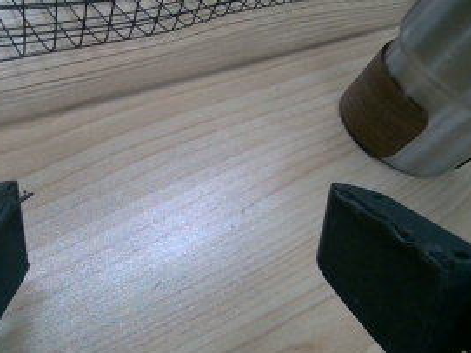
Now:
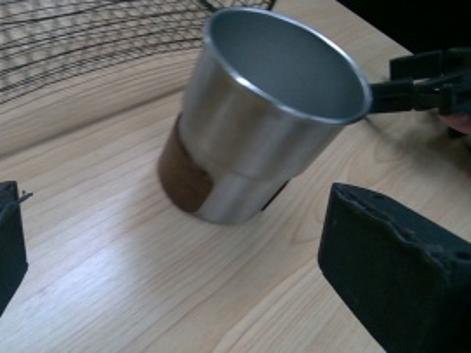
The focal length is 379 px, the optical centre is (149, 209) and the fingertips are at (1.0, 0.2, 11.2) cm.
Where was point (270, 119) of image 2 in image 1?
out of view
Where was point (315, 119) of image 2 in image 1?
out of view
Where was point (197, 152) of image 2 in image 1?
[414, 79]
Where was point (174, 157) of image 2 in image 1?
[377, 91]
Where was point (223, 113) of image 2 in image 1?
out of view
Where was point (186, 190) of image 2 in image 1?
[385, 129]
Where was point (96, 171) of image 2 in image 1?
[280, 104]
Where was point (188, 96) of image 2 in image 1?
[431, 6]
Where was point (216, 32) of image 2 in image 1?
out of view
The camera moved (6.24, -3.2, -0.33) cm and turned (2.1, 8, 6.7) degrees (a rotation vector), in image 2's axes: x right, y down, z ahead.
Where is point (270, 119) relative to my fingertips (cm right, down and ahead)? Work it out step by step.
In image 1: out of view, so can't triangulate
Depth by eye ≈ 14.1 cm
Right of the camera = (x − centre x) × depth ÷ focal length = (270 − 149) × 14.1 ÷ 379 = 4.5 cm
Down from the camera = (y − centre y) × depth ÷ focal length = (119 − 209) × 14.1 ÷ 379 = -3.3 cm
From the fingertips = (right, down, depth) − fingertips = (4.5, -3.3, 14.1) − (1.0, 0.2, 11.2) = (3.5, -3.5, 2.9) cm
Is that point where the fingertips would close? no
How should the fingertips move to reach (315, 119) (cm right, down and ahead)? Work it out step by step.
In image 1: out of view, so can't triangulate
Depth by eye ≈ 13.8 cm
Right of the camera = (x − centre x) × depth ÷ focal length = (315 − 149) × 13.8 ÷ 379 = 6.0 cm
Down from the camera = (y − centre y) × depth ÷ focal length = (119 − 209) × 13.8 ÷ 379 = -3.3 cm
From the fingertips = (right, down, depth) − fingertips = (6.0, -3.3, 13.8) − (1.0, 0.2, 11.2) = (5.0, -3.5, 2.6) cm
Is that point where the fingertips would close? no
